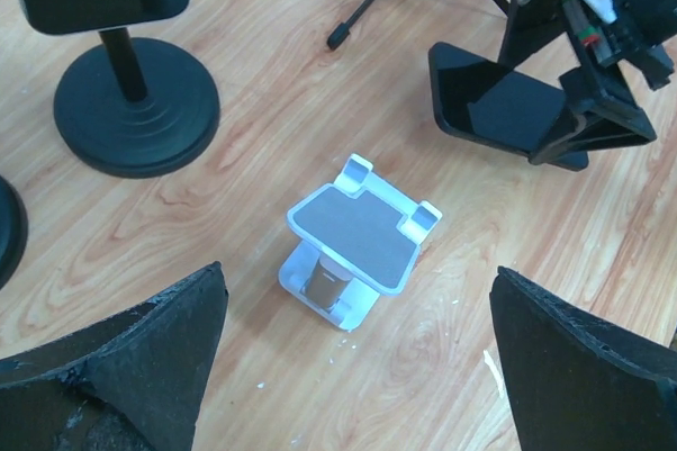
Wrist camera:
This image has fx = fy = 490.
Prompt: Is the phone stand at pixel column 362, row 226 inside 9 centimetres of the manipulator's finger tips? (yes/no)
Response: no

